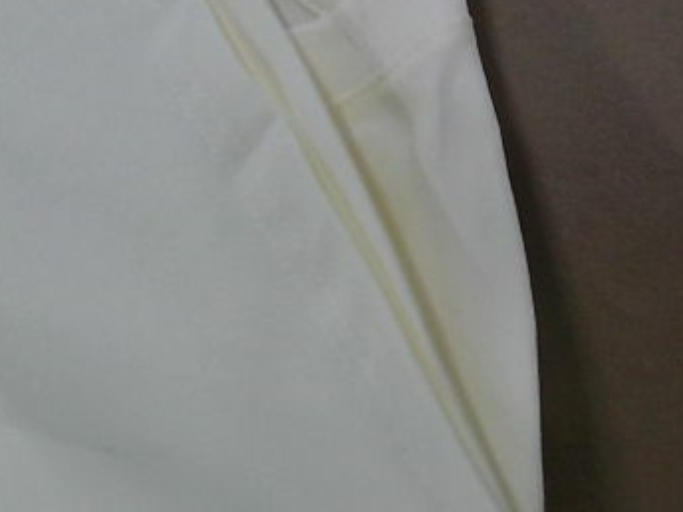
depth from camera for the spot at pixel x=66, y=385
24.1 cm.
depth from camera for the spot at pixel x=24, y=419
24.8 cm.
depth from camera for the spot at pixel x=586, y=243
18.4 cm.
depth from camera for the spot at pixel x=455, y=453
17.9 cm.
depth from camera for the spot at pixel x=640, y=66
17.8 cm.
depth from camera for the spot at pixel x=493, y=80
19.2 cm.
